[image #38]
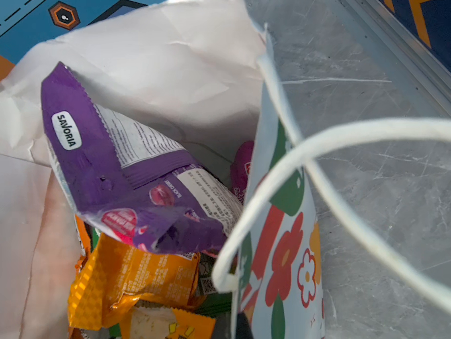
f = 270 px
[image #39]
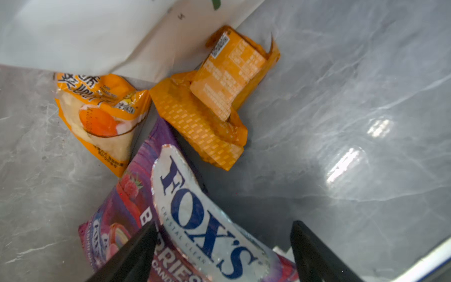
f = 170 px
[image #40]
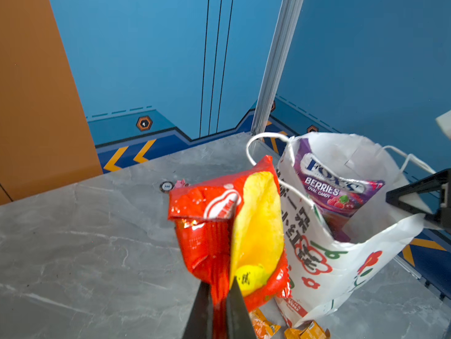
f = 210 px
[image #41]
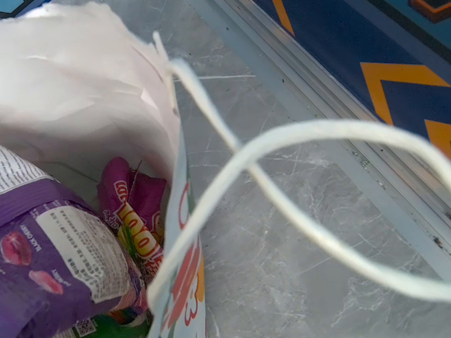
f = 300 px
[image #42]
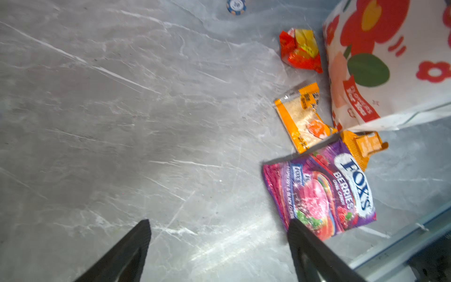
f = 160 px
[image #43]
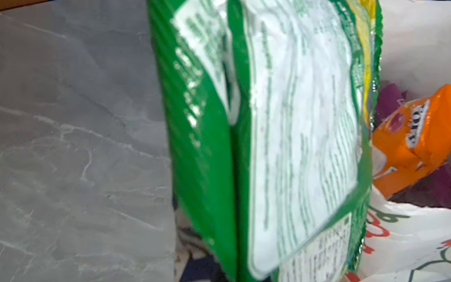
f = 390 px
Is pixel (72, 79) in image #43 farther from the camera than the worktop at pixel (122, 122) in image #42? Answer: Yes.
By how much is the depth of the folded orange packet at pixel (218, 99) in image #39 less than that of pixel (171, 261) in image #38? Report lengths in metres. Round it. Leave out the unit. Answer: 0.06
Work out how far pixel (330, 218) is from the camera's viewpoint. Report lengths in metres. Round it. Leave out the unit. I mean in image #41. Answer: 0.33
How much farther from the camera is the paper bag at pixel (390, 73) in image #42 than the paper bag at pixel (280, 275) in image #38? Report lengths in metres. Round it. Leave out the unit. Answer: 0.07
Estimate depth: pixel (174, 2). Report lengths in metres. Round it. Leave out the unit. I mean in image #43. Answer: 0.07
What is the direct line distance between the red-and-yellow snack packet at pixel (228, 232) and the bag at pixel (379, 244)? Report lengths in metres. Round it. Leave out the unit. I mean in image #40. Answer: 0.25
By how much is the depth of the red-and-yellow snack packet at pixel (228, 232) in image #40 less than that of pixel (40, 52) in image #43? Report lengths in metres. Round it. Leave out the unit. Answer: 0.45
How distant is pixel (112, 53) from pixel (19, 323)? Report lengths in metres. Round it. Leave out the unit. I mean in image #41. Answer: 0.10
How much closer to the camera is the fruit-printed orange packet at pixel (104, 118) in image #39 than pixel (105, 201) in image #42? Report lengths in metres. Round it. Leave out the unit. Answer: 0.13
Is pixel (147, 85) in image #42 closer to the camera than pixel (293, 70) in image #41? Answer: Yes.
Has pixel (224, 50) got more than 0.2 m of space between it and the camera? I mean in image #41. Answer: Yes.
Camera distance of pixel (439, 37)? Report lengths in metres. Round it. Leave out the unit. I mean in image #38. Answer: 0.36
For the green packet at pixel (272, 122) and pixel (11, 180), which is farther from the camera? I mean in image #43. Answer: pixel (11, 180)
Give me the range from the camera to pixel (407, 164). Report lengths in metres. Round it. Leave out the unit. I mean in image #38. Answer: 0.30
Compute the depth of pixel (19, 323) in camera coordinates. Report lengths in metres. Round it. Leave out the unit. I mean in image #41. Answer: 0.08
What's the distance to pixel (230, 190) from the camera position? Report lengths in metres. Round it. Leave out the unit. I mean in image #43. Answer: 0.08
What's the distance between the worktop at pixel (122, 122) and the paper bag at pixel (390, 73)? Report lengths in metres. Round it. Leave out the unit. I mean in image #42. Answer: 0.38
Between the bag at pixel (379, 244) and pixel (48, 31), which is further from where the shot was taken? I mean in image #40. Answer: pixel (48, 31)
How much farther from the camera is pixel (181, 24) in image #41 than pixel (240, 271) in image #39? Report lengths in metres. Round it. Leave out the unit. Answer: 0.32
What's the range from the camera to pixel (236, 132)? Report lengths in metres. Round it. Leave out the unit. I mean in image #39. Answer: 0.10
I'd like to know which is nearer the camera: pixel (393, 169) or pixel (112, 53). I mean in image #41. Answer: pixel (112, 53)
